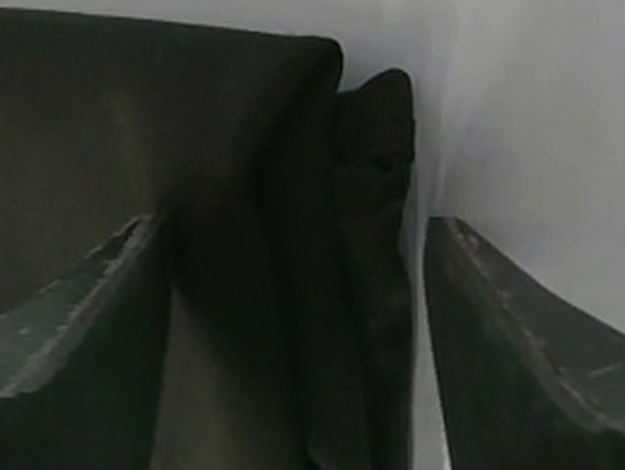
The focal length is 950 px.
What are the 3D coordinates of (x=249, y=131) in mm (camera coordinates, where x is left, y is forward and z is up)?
(11, 163, 19)

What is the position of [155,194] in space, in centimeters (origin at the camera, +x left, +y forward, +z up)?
(3.0, 17.6, 0.9)

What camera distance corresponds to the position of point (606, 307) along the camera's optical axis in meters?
0.164

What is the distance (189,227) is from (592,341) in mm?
88

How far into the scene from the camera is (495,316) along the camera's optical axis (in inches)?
4.53

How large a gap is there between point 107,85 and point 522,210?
82 millimetres

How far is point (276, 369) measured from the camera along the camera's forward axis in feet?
0.590

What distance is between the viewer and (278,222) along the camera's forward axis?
6.64 inches

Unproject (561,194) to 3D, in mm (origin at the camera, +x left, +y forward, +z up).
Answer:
(-43, 161, 8)

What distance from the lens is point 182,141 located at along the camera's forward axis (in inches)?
6.72

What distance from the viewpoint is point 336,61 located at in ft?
0.537

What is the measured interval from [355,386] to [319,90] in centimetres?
5.7

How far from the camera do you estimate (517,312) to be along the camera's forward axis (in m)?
0.115

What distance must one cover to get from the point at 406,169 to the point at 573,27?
0.124ft

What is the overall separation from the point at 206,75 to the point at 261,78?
0.47 inches

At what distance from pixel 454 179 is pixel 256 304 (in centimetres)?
4.3

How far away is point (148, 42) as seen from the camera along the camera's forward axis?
0.173 metres

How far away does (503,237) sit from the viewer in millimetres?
169
